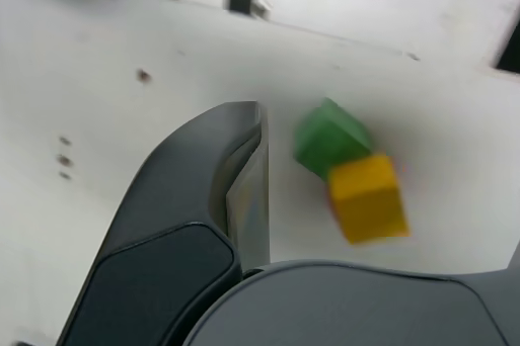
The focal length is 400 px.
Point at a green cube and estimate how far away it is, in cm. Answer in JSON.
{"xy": [329, 138], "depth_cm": 26.8}
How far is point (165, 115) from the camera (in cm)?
31.3
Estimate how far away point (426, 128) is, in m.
0.296
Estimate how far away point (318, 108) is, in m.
0.292
